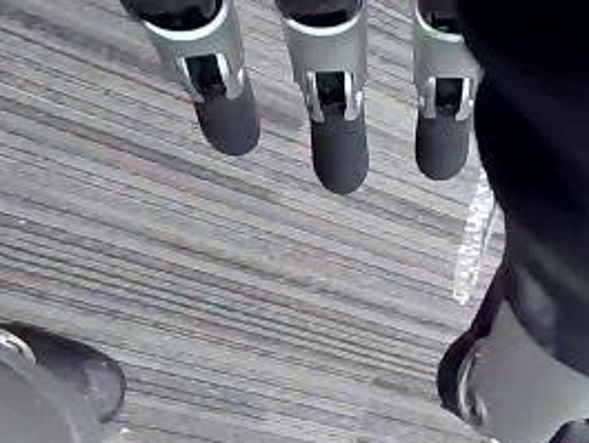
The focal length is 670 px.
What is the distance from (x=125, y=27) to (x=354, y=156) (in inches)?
15.99

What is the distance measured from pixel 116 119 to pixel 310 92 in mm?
403

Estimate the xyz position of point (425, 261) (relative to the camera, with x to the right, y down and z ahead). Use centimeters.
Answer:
(11.9, 3.7, 58.8)

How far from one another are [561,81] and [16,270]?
1.732 feet

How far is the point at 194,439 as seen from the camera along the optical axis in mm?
547

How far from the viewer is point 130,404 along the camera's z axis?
54.0cm

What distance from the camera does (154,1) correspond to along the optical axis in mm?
126

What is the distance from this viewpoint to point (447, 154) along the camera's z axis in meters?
0.188

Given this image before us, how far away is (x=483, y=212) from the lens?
0.601 metres

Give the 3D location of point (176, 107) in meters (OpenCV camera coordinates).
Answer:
(-0.088, -0.086, 0.557)

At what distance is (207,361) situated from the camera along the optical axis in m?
0.552

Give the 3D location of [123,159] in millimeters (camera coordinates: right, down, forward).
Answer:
(-127, -45, 549)

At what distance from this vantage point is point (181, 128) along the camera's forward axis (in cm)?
55.6

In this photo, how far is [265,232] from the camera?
1.849 feet

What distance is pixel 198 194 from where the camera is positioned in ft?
1.819

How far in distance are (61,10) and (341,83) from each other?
43.5cm
